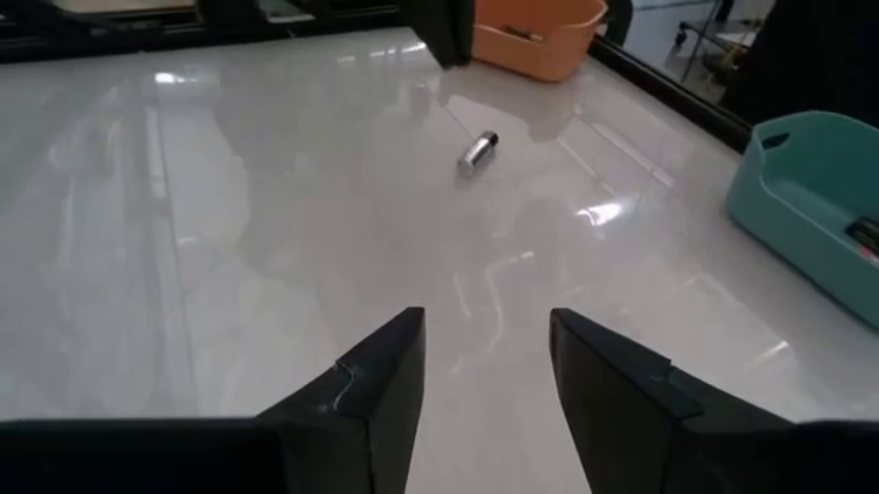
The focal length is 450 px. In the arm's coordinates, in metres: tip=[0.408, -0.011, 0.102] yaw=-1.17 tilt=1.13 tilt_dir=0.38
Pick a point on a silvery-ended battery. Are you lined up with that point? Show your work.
Silvery-ended battery: at (481, 150)
Going straight down, the gripper lands at: (456, 474)
Offset right in the picture ≈ 0.023 m
Offset up in the picture ≈ 0.228 m
Picture right, in the arm's axes = (cos(yaw), sin(yaw)) = (cos(-1.17), sin(-1.17)) = (0.390, -0.921)
Picture up, in the arm's axes = (-sin(yaw), cos(yaw)) = (0.921, 0.390)
Move = offset right × picture right + offset up × picture up = 0.023 × (0.390, -0.921) + 0.228 × (0.921, 0.390) = (0.219, 0.068) m
Goal = tip + move = (0.408, -0.011) + (0.219, 0.068) = (0.627, 0.057) m
Length of the move = √(0.219² + 0.068²) = 0.229 m
Lined up (within 0.02 m)? 0.229 ≥ 0.02, so no
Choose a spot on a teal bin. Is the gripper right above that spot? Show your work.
Teal bin: at (804, 191)
Going straight down, the gripper lands at: (456, 474)
Offset right in the picture ≈ 0.272 m
Offset up in the picture ≈ 0.206 m
Picture right, in the arm's axes = (cos(yaw), sin(yaw)) = (cos(-1.17), sin(-1.17)) = (0.390, -0.921)
Picture up, in the arm's axes = (-sin(yaw), cos(yaw)) = (0.921, 0.390)
Move = offset right × picture right + offset up × picture up = 0.272 × (0.390, -0.921) + 0.206 × (0.921, 0.390) = (0.296, -0.170) m
Goal = tip + move = (0.408, -0.011) + (0.296, -0.170) = (0.704, -0.181) m
Length of the move = √(0.296² + (-0.170)²) = 0.341 m
Lined up (within 0.02 m)? 0.341 ≥ 0.02, so no
